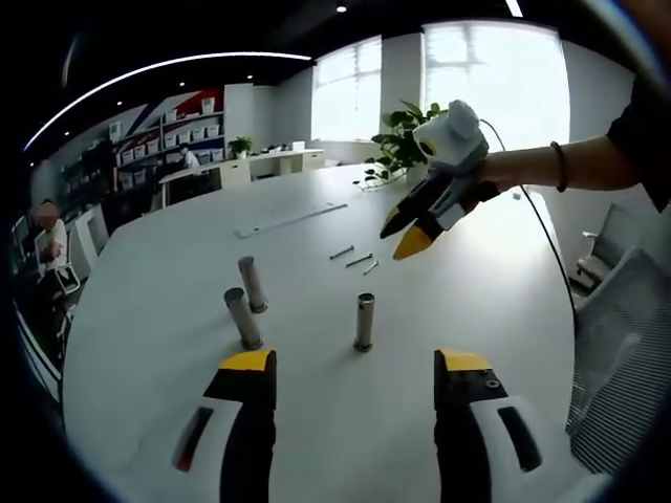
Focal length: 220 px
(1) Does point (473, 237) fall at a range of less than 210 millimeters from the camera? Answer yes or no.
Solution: no
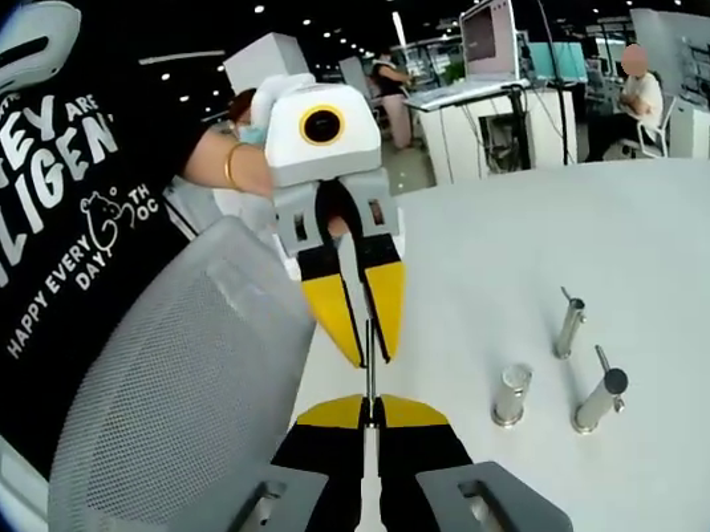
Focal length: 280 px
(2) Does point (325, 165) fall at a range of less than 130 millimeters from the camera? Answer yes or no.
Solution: no
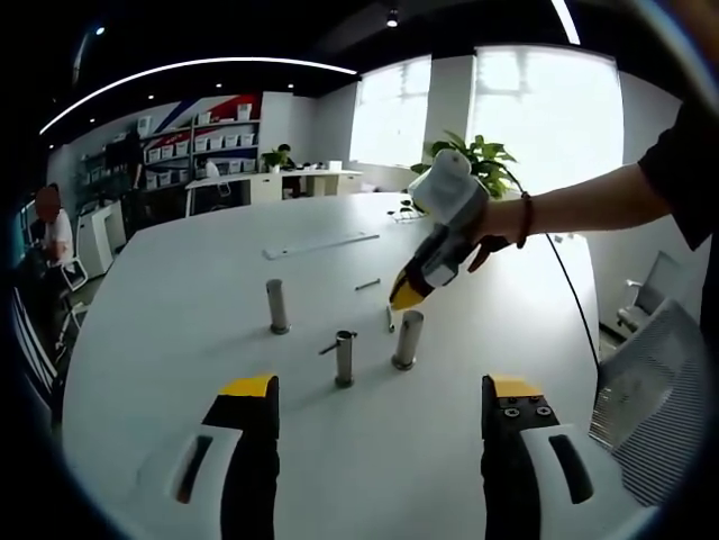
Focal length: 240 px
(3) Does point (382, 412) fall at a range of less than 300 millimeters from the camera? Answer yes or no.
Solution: yes
